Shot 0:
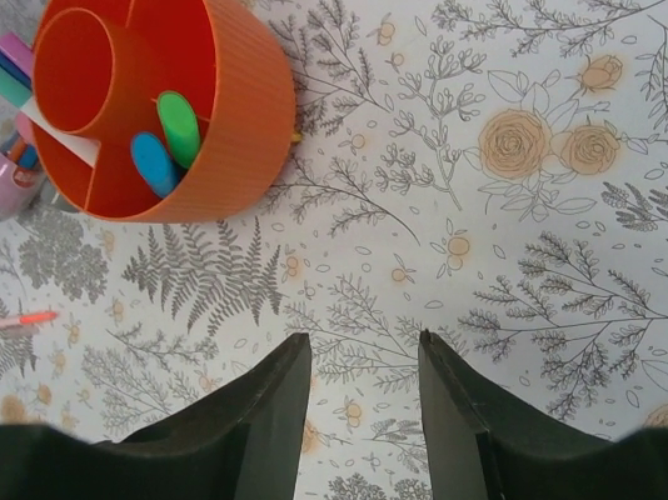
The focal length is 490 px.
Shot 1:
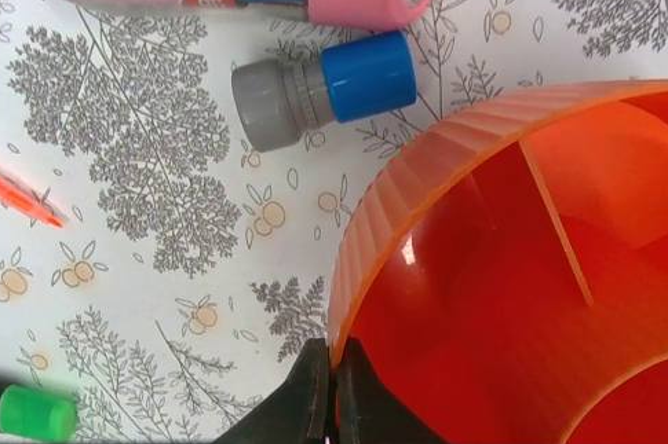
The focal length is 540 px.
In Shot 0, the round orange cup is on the left.
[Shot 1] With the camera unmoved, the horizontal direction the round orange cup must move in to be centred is left.
